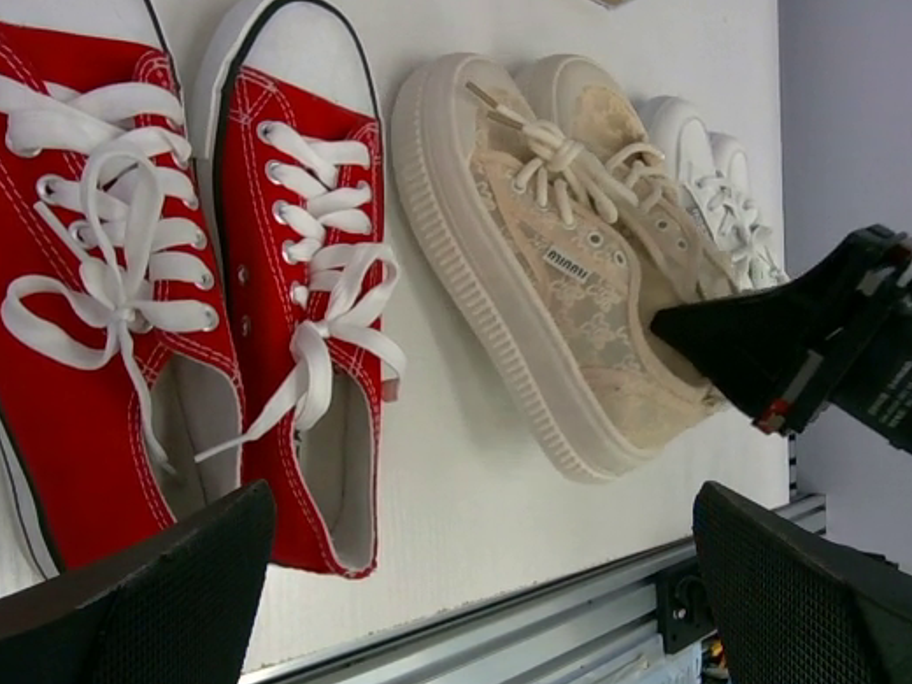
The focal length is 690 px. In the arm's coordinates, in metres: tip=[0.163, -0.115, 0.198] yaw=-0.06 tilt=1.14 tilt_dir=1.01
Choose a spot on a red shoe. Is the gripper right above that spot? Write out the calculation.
Red shoe: at (283, 114)
Where the gripper would land: (221, 472)
Error right in the picture ≈ 0.029 m
Error up in the picture ≈ 0.140 m
Picture right, in the arm's axes = (cos(yaw), sin(yaw)) = (cos(-0.06), sin(-0.06)) = (0.998, -0.060)
Picture up, in the arm's axes = (-sin(yaw), cos(yaw)) = (0.060, 0.998)
Move = error right × picture right + error up × picture up = 0.029 × (0.998, -0.060) + 0.140 × (0.060, 0.998) = (0.037, 0.138) m
Goal = tip + move = (0.163, -0.115) + (0.037, 0.138) = (0.200, 0.023) m
Distance to move = √(0.037² + 0.138²) = 0.143 m
Lined up (within 0.02 m)? 0.143 ≥ 0.02, so no
